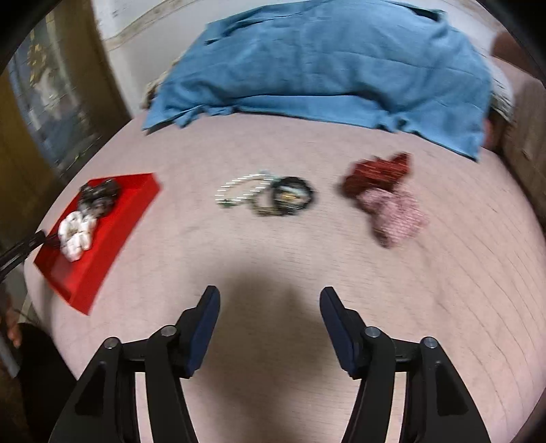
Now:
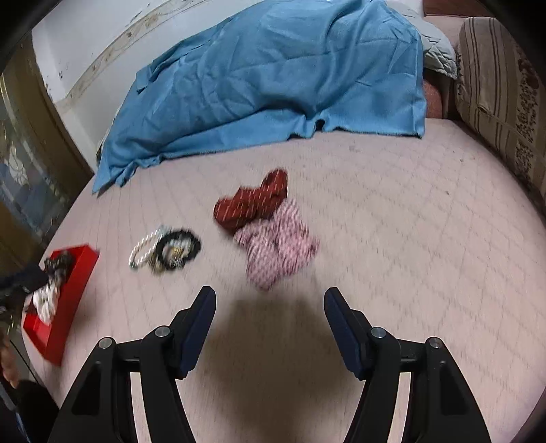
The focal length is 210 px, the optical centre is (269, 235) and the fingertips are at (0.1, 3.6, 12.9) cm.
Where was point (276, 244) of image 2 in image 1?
[403, 210]
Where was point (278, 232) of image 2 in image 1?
[403, 202]
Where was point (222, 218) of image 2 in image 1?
[364, 177]
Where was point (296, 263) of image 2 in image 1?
[414, 230]
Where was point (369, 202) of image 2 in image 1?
[448, 200]
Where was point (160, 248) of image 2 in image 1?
[266, 191]
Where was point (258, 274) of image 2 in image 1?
[392, 231]
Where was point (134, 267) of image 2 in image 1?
[227, 204]
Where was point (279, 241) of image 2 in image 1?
[405, 209]
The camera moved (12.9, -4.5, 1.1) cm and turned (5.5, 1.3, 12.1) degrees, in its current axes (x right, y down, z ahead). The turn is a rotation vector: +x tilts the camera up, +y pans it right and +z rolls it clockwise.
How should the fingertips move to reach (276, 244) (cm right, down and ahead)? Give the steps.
Match in image 1: (403, 210)
Lens distortion: too large to triangulate
Depth ≈ 19.2 cm
Right of the camera = (x - centre x) × depth / focal length = (276 - 269) × 19.2 / 210 = 0.6 cm
Down from the camera = (y - centre y) × depth / focal length = (244 - 235) × 19.2 / 210 = 0.8 cm
From the fingertips = (right, down, depth) - fingertips = (0.6, 0.8, 19.2) - (0.1, 3.6, 12.9) = (0.5, -2.8, 6.3) cm
If I closed now, would that point be between the fingertips? no
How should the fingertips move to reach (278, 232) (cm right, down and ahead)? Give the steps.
Match in image 1: (403, 202)
Lens distortion: too large to triangulate
Depth ≈ 19.7 cm
Right of the camera = (x - centre x) × depth / focal length = (278 - 269) × 19.7 / 210 = 0.8 cm
Down from the camera = (y - centre y) × depth / focal length = (232 - 235) × 19.7 / 210 = -0.3 cm
From the fingertips = (right, down, depth) - fingertips = (0.8, -0.3, 19.7) - (0.1, 3.6, 12.9) = (0.7, -3.9, 6.8) cm
If I closed now, would that point be between the fingertips? no
